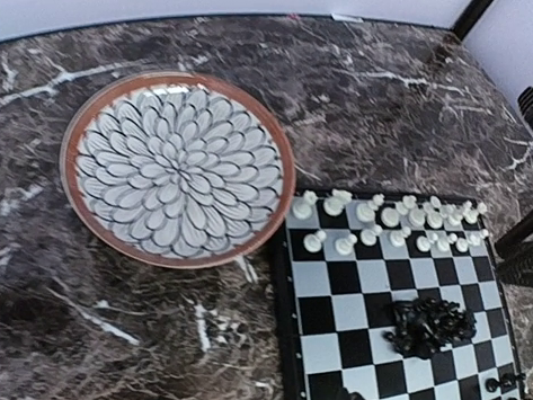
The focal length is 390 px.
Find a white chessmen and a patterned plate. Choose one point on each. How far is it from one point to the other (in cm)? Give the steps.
White chessmen: pixel (302, 210), depth ≈ 34.7 cm
Patterned plate: pixel (177, 162), depth ≈ 35.5 cm
Difference in the image plane ≈ 12.3 cm
Depth difference = 35.5 - 34.7 = 0.8 cm
Straight-line distance = √(difference in the image plane² + depth difference²) = √(12.3² + 0.8²) = 12.3 cm
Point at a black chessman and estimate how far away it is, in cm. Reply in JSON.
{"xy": [429, 322], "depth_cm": 31.3}
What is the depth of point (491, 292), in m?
0.37
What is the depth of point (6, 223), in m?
0.30
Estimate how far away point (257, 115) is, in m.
0.38
